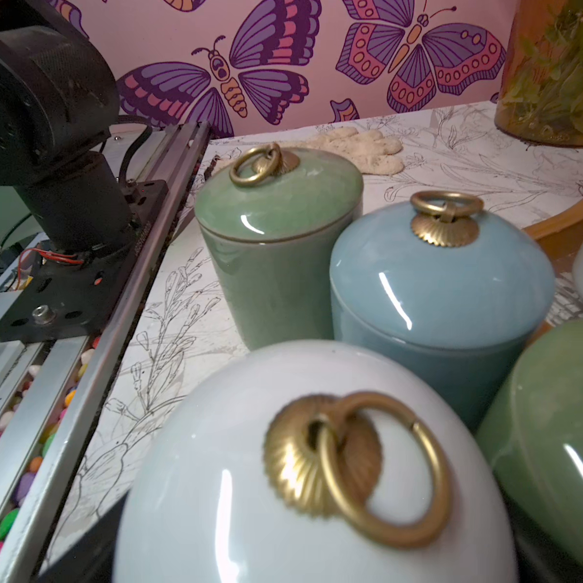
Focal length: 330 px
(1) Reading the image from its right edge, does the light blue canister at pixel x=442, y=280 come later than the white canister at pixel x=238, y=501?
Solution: No.
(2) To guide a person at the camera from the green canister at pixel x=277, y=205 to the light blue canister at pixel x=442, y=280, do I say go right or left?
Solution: Right.
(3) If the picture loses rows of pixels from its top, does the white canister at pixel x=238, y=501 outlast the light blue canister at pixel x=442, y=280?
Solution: Yes.
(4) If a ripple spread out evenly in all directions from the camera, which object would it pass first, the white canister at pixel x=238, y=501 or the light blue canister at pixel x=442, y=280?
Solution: The white canister.
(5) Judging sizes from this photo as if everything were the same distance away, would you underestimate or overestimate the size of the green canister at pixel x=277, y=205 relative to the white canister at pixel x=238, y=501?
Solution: Underestimate.
